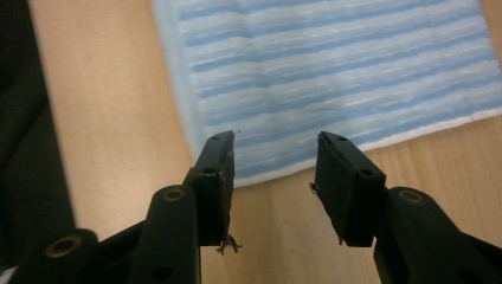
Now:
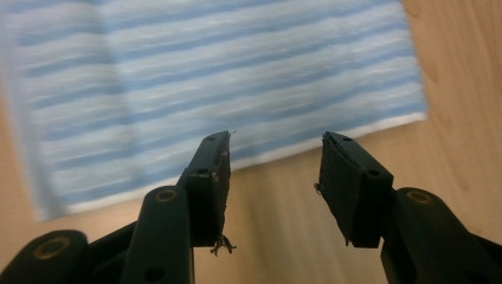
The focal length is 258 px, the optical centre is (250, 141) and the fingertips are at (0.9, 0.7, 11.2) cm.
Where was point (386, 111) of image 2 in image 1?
[479, 105]
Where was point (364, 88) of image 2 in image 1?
[458, 85]
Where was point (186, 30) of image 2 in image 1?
[314, 36]
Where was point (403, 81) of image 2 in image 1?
[490, 80]
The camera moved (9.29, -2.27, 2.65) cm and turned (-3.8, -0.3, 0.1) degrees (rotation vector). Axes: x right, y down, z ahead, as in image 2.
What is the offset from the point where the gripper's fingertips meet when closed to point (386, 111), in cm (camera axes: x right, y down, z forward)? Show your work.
In image 1: (479, 105)
Lens distortion: small
Corrected for the turn = (479, 105) rotated by (3.8, 0.3, -0.1) degrees = (484, 87)
Parallax in x = 484 - 386 = 98 px
Pixels from centre = 484 - 250 = 234 px
Depth = (focal length * move right - pixels from centre * move ahead) / parallax = (258 * 9.29 - 234 * 2.65) / 98 = (2396.82 - 620.1) / 98 = 1776.72 / 98 = 18.1 cm
Right of the camera = (x - centre x) * depth / focal length = (386 - 250) * 18.1 / 258 = 9.5 cm
Down from the camera = (y - centre y) * depth / focal length = (111 - 141) * 18.1 / 258 = -2.1 cm
From the fingertips = (right, down, depth) - fingertips = (9.5, -2.1, 18.1) - (0.9, 0.7, 11.2) = (8.6, -2.8, 6.9) cm
Would the fingertips close on that exact spot? no
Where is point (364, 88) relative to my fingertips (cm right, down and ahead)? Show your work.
In image 1: (458, 85)
Lens distortion: small
Corrected for the turn = (458, 85) rotated by (3.8, 0.3, -0.1) degrees = (464, 66)
Parallax in x = 464 - 364 = 100 px
Pixels from centre = 464 - 250 = 214 px
Depth = (focal length * move right - pixels from centre * move ahead) / parallax = (258 * 9.29 - 214 * 2.65) / 100 = (2396.82 - 567.1) / 100 = 1829.72 / 100 = 18.3 cm
Right of the camera = (x - centre x) * depth / focal length = (364 - 250) * 18.3 / 258 = 8.1 cm
Down from the camera = (y - centre y) * depth / focal length = (88 - 141) * 18.3 / 258 = -3.8 cm
From the fingertips = (right, down, depth) - fingertips = (8.1, -3.8, 18.3) - (0.9, 0.7, 11.2) = (7.2, -4.5, 7.1) cm
Would the fingertips close on that exact spot? no
